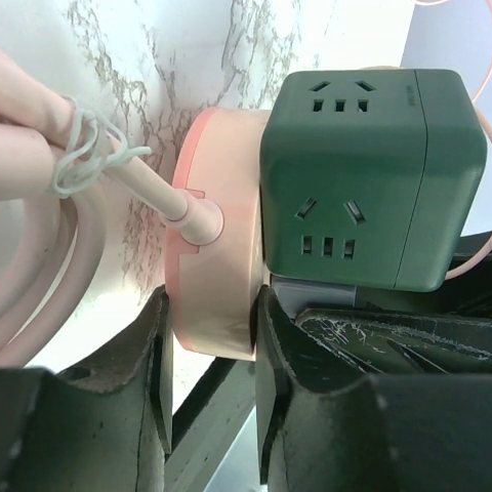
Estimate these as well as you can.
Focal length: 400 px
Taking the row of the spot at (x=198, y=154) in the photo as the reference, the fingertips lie below it.
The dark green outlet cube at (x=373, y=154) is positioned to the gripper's right.
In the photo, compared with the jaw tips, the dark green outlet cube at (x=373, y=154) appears higher.
